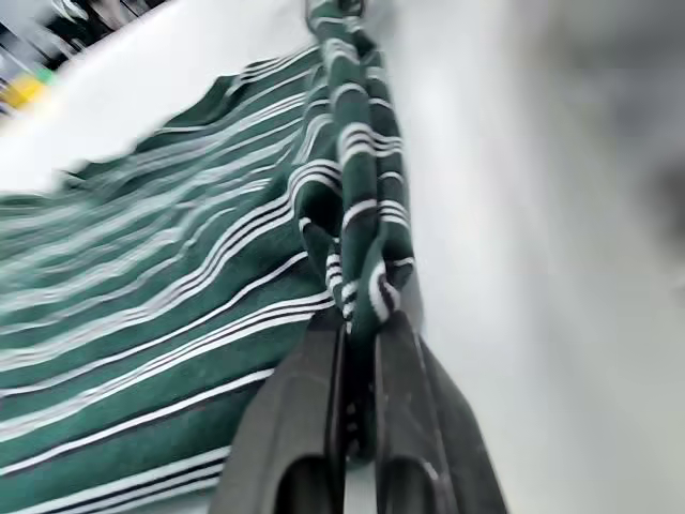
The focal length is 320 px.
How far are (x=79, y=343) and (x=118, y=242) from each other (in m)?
0.068

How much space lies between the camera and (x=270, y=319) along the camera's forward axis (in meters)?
0.114

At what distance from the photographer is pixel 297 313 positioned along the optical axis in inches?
4.34

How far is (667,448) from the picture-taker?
3.28 inches

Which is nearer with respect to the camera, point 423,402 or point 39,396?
point 423,402

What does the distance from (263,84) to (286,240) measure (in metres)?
0.163

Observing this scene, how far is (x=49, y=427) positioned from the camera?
0.132 metres

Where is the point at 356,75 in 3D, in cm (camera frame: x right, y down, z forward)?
(0.2, -8.6, 13.6)

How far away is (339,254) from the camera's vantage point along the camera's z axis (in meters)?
0.101

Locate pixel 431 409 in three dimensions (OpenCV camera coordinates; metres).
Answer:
(0.015, 0.024, 0.061)

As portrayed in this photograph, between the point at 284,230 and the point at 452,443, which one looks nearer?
the point at 452,443

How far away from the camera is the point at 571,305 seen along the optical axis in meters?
0.103

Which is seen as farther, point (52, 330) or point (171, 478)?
point (52, 330)

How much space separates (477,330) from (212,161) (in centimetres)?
18.9

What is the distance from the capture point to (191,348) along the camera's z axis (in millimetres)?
124

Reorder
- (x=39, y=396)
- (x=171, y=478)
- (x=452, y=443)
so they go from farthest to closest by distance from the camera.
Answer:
(x=39, y=396)
(x=171, y=478)
(x=452, y=443)

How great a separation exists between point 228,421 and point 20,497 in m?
0.094

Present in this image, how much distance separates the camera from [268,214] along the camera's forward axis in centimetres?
14.4

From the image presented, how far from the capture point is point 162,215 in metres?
0.197

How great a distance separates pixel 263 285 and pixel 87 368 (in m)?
0.097

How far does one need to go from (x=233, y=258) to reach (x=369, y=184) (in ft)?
0.239

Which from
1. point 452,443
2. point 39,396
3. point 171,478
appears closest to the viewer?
point 452,443

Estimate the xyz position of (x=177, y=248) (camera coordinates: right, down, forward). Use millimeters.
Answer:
(-92, -17, 171)
